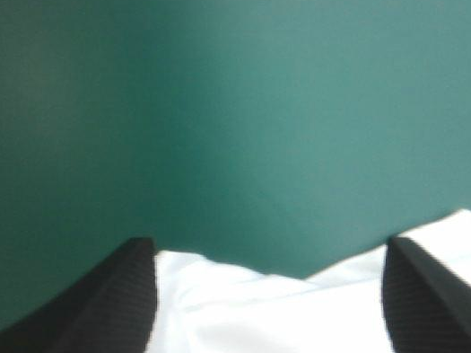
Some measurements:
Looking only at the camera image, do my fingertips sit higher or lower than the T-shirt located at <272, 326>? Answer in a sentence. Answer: The fingertips are higher in the camera image.
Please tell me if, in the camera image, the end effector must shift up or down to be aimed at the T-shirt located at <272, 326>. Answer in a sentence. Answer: Move the hand down.
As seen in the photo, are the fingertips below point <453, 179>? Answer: Yes.
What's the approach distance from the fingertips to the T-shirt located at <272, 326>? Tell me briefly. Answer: Around 3.6in forward.
